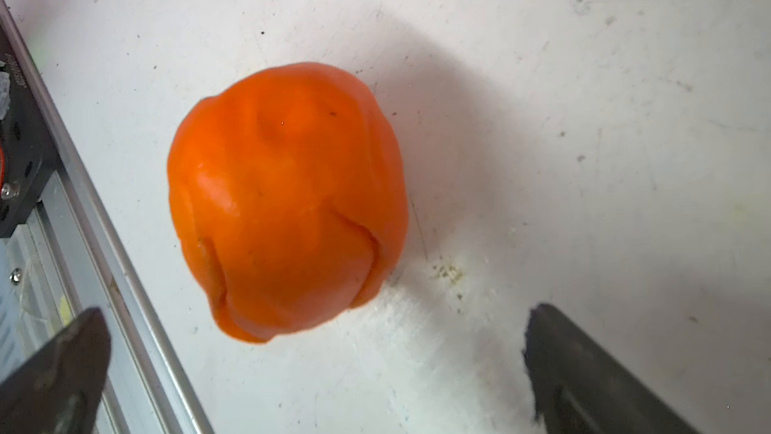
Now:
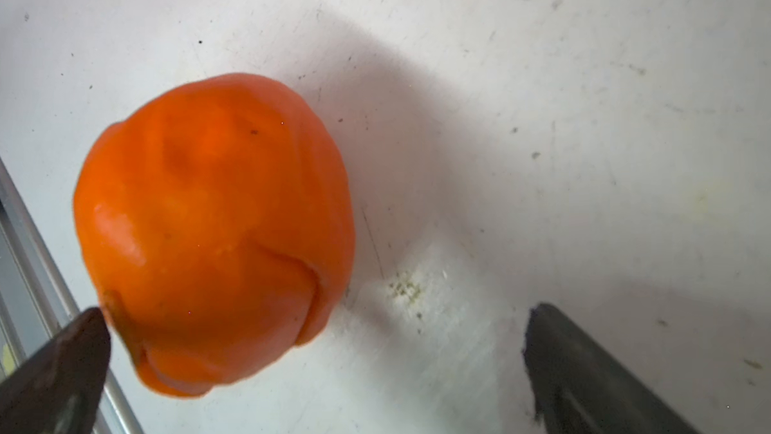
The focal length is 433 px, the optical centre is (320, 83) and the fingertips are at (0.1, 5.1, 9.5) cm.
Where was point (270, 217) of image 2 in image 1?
[345, 188]
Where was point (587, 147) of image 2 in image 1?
[632, 154]
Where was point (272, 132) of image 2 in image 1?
[347, 115]
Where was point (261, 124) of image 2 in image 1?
[338, 107]
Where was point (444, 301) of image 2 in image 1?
[484, 285]
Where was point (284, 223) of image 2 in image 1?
[355, 195]
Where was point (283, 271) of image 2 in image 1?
[352, 236]
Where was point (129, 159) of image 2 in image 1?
[227, 126]
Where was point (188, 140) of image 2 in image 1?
[277, 115]
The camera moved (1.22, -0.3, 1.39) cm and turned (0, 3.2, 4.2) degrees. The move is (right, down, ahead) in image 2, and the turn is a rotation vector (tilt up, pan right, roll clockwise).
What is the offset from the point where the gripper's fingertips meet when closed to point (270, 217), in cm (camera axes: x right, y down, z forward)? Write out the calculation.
Match in image 1: (345, 188)
Lens distortion: small
Corrected for the turn = (345, 188) rotated by (0, -3.2, -4.2) degrees = (328, 187)
Parallax in x = 328 - 270 = 58 px
Pixels from centre = 328 - 320 = 8 px
Depth = (focal length · move right - pixels from centre · move ahead) / parallax = (433 · 1.22 - 8 · 1.39) / 58 = (528.26 - 11.12) / 58 = 517.14 / 58 = 8.9 cm
Right of the camera ≈ -1.0 cm
Down from the camera ≈ 2.6 cm
Offset = (right, down, depth) - fingertips = (-1.0, 2.6, 8.9) - (0.1, 5.1, 9.5) = (-1.1, -2.5, -0.6) cm
Between the fingers? no
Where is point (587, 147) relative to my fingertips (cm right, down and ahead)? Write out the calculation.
Match in image 1: (632, 154)
Lens distortion: small
Corrected for the turn = (632, 154) rotated by (0, -3.2, -4.2) degrees = (601, 130)
Parallax in y = 130 - 147 = -17 px
Pixels from centre = 130 - 83 = 47 px
Depth = (focal length · move down - pixels from centre · move ahead) / parallax = (433 · (-0.3) - 47 · 1.39) / (-17) = (-129.9 - 65.33) / (-17) = -195.23 / (-17) = 11.5 cm
Right of the camera = (x - centre x) · depth / focal length = (587 - 320) · 11.5 / 433 = 7.1 cm
Down from the camera = (y - centre y) · depth / focal length = (147 - 83) · 11.5 / 433 = 1.7 cm
Offset = (right, down, depth) - fingertips = (7.1, 1.7, 11.5) - (0.1, 5.1, 9.5) = (7.0, -3.4, 2.0) cm
Between the fingers? no
